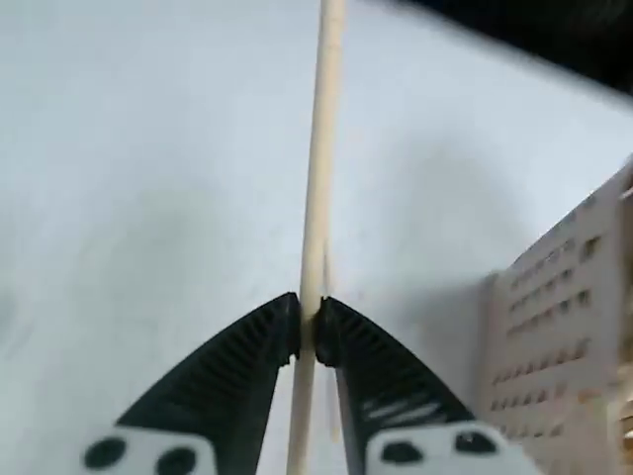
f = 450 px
The white desk seen at [130, 198] and the basket seen at [564, 308]: which one is nearer to the camera? Reply in plain English. -> The nearer one is the basket.
What distance is the spot at [146, 273] from the camera at? (in inches) Reply in plain English. -> It's roughly 13.0 in from the lens.
From the camera's point of view, is the spot at [142, 32] or the spot at [201, 425] farther away? Reply in plain English. -> Farther: the spot at [142, 32]
How much further away from here is the spot at [268, 322] than the spot at [162, 410]? (in inches) Reply in plain English. -> Approximately 1.3 in.
i need the depth for the spot at [93, 42]
(in inches) Reply in plain English. -> Roughly 15.6 in.
What is the depth value of the spot at [153, 409]? (in inches) Reply in plain English. -> Close to 3.4 in.
For the log: distance between the basket seen at [564, 308] and the white desk seen at [130, 198]? (in inches) Reply in plain English. -> About 11.8 in apart.
Not the pixel distance, the real one: how far is the spot at [162, 410] from the spot at [142, 32]? (in inches) Reply in plain English. -> roughly 15.6 in
